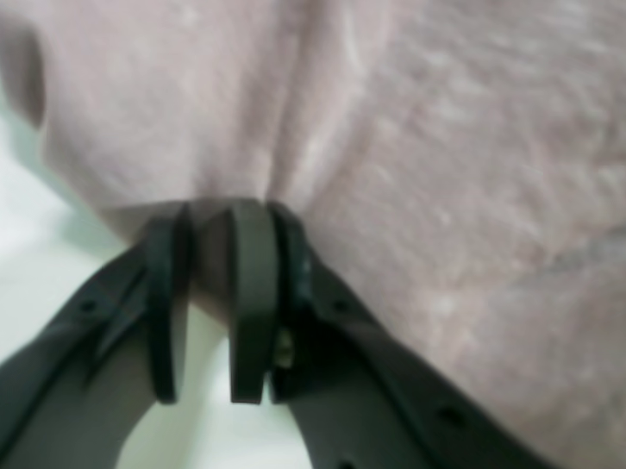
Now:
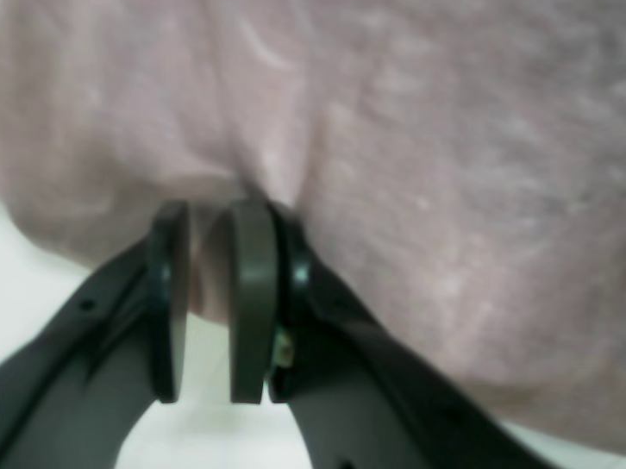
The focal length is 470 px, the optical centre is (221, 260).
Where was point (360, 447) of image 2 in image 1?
on the gripper
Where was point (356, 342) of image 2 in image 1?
on the gripper
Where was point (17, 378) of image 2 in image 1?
on the gripper
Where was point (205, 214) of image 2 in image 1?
moved
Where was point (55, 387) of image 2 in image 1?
on the gripper
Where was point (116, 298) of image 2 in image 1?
on the gripper
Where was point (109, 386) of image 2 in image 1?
on the gripper
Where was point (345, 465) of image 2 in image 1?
on the gripper
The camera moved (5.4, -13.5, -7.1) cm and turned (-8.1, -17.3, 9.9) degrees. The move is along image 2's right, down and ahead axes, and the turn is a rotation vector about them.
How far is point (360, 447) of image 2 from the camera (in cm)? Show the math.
In image 1: it moves with the camera, so can't triangulate
Depth by eye ~ 7.2 cm
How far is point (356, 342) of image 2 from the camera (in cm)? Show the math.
In image 1: it moves with the camera, so can't triangulate
Depth by eye ~ 7.4 cm
